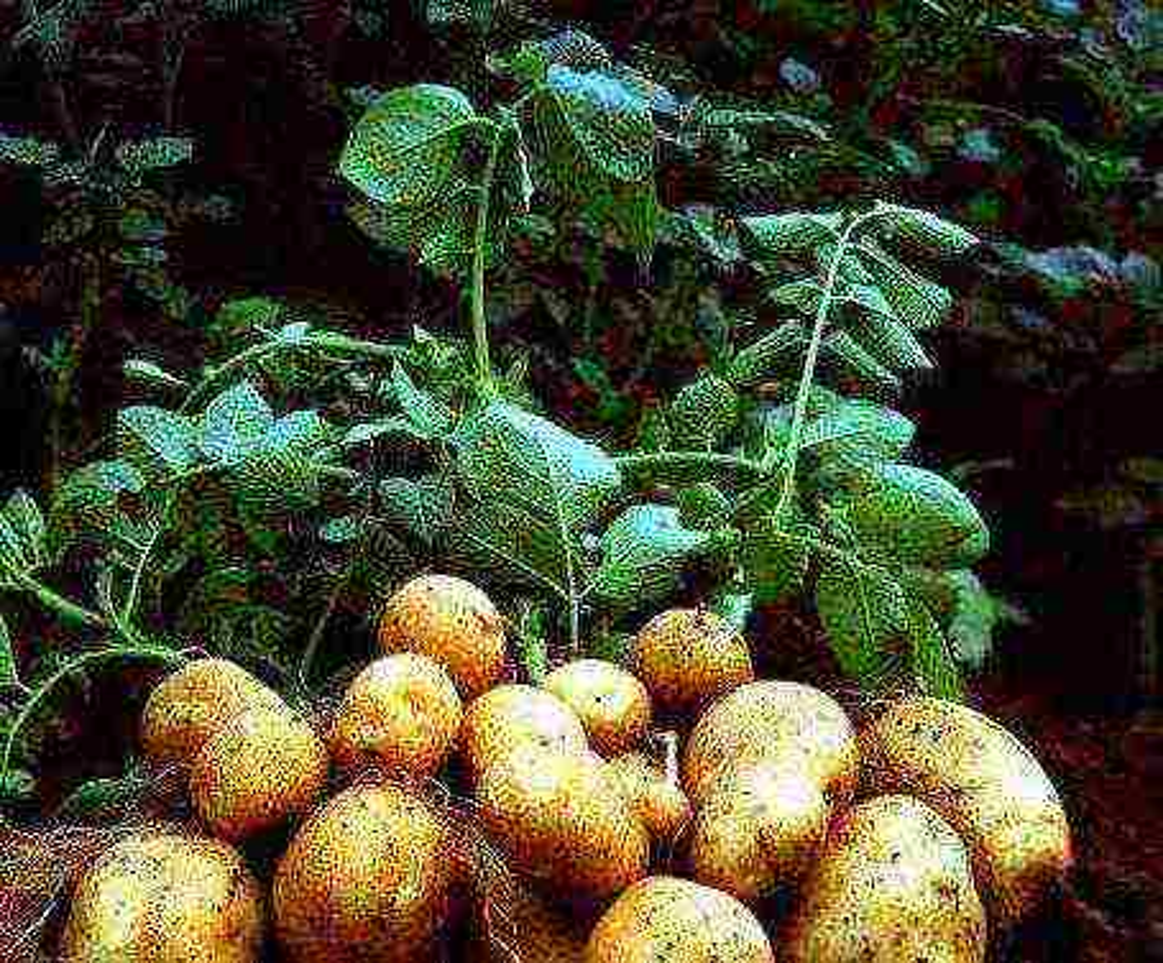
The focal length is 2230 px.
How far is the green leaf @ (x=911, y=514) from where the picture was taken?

94 centimeters

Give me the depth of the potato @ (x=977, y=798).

85 centimeters

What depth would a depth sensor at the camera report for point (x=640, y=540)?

98 centimeters

